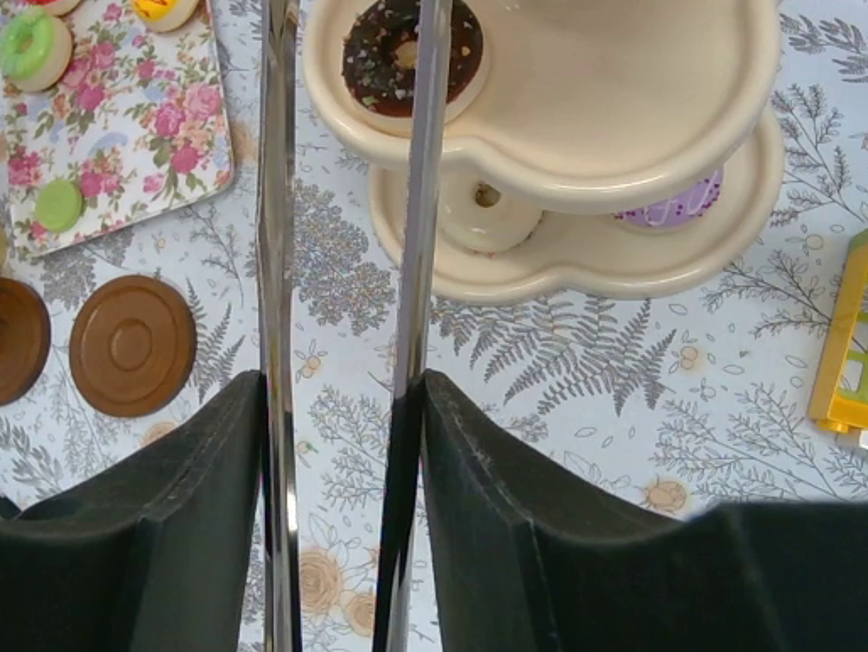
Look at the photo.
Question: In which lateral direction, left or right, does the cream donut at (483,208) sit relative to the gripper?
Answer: right

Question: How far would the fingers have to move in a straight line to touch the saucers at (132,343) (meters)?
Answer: ~0.395 meters

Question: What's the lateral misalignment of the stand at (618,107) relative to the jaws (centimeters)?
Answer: 11.9 centimeters to the right

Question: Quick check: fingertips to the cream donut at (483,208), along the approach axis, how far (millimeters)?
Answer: ~227 millimeters

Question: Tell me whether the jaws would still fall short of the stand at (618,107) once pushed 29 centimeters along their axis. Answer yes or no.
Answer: no

